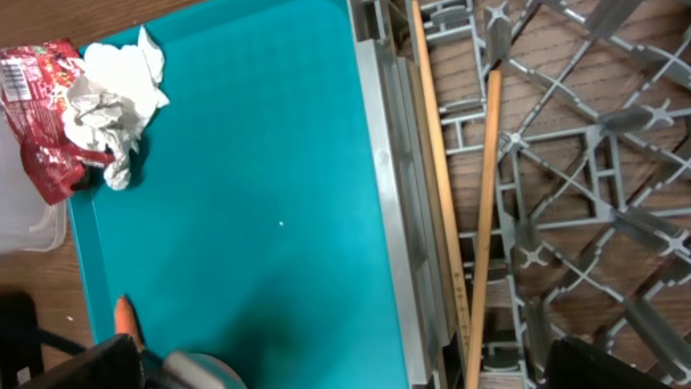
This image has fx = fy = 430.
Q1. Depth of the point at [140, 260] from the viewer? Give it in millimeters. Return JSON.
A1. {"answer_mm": 379}

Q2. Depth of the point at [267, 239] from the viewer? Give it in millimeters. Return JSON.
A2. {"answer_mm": 331}

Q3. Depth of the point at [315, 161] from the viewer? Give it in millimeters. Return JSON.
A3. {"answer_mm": 312}

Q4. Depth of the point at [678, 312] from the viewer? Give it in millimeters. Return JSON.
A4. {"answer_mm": 242}

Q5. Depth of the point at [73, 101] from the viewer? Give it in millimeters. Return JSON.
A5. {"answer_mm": 319}

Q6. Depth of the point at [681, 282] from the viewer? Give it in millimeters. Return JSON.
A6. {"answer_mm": 224}

